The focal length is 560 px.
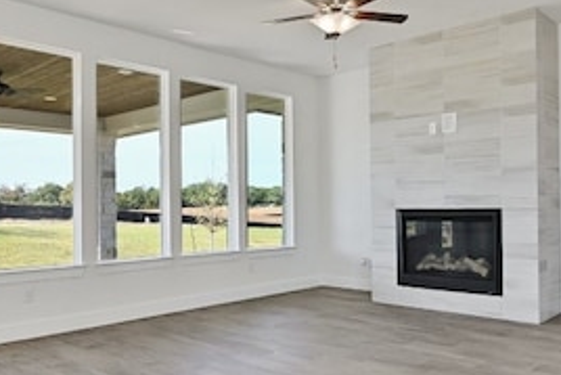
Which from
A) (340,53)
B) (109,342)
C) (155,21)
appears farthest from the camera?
(340,53)

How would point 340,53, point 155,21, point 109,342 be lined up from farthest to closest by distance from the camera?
point 340,53 → point 155,21 → point 109,342

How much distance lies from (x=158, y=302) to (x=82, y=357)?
164 cm

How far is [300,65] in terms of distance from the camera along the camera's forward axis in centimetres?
746

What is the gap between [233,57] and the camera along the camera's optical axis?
6953 millimetres

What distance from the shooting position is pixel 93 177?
5.47m

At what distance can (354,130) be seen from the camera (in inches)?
308

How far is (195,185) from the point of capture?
6.60 m

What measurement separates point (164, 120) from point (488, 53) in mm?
3479

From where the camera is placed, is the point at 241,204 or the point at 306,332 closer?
the point at 306,332

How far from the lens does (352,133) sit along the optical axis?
309 inches

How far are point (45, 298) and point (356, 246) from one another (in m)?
4.16

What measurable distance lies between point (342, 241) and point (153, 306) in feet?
9.88

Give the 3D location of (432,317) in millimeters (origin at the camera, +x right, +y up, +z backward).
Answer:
(1547, -1335, -5698)

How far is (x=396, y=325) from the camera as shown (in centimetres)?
532

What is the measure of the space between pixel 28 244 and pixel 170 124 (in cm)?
196

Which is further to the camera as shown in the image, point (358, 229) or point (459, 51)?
point (358, 229)

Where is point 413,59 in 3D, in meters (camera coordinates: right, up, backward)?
(1.48, 1.42, -6.31)

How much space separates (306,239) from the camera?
784 centimetres

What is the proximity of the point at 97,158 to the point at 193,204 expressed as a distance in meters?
1.38

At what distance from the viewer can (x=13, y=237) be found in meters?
4.99

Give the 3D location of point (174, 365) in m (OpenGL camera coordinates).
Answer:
(-0.78, -1.31, -4.05)

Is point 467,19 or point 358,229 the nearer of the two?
point 467,19
